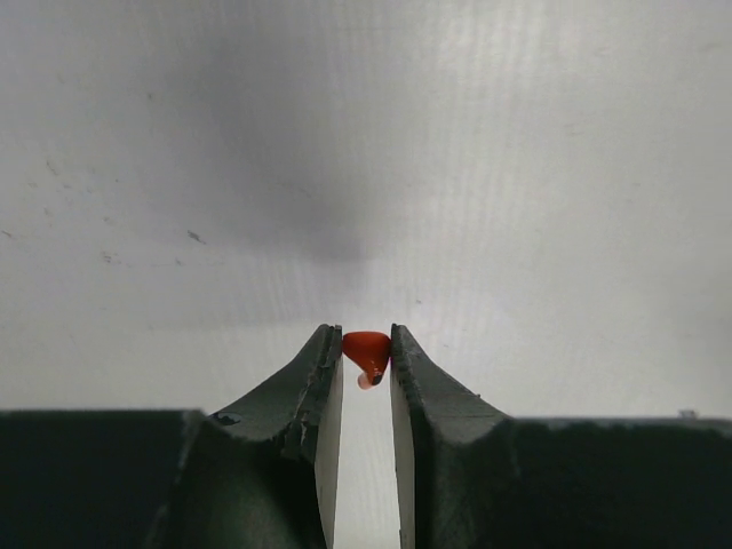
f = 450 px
how far between pixel (365, 174) and pixel (574, 141)
I need it in inches.
2.7 inches.
Is distance camera to pixel (236, 195) smaller than 10 inches?
Yep.
Tell me how far it is between pixel (241, 309) and pixel (98, 152). I need it in inches.
2.9 inches.
Does pixel (117, 211) fall at a range of less than 3 inches from the camera?
Nope.
What is the depth value of pixel (532, 402) (inches)?
8.8 inches.
Given pixel (98, 152) and pixel (241, 309), return the one farther from the camera.
Pixel (241, 309).
Could you tell me how far apart pixel (236, 195) and pixel (532, 402) really are (inches)?
6.7 inches.
So how far away from us is pixel (574, 141) in this picture (inches)?
5.8 inches.
